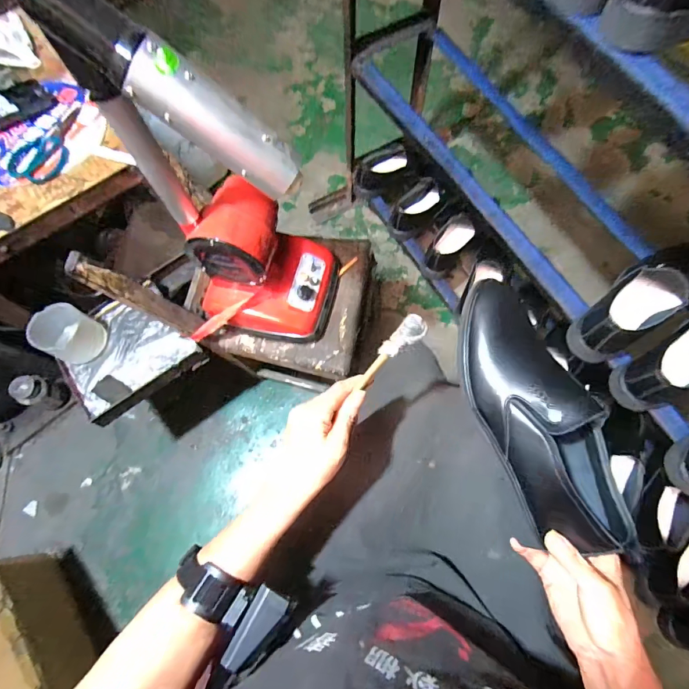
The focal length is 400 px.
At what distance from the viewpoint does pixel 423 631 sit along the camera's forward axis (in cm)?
31.9

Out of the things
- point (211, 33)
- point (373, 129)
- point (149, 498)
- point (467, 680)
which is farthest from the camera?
point (211, 33)

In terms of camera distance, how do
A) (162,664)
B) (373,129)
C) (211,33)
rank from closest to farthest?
1. (162,664)
2. (373,129)
3. (211,33)

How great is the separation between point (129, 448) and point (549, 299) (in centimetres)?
94.4

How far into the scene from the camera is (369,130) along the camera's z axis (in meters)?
1.163

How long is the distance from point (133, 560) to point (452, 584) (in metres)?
0.758

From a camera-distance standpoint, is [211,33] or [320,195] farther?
[211,33]

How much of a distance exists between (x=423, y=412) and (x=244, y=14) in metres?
1.672

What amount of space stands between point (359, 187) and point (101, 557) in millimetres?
1041

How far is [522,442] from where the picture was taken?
1.125 feet

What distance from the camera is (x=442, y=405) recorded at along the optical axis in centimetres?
51.0

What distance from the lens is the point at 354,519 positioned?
0.459 meters

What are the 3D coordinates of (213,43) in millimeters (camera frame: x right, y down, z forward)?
(-457, -1063, 1473)

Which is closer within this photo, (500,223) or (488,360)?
(488,360)

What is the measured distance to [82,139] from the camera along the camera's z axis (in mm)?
685

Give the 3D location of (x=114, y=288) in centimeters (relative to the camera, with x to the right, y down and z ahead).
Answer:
(-31.7, -7.6, 57.2)

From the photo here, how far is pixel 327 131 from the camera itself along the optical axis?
1.277 meters

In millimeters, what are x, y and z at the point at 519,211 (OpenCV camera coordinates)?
(511, -384, 1132)

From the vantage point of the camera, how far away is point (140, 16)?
1436 mm

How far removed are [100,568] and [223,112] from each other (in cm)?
94.3

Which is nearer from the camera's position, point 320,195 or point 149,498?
point 149,498

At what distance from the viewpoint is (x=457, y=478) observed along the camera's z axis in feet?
1.595

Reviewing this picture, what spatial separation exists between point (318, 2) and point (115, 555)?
181.7 centimetres
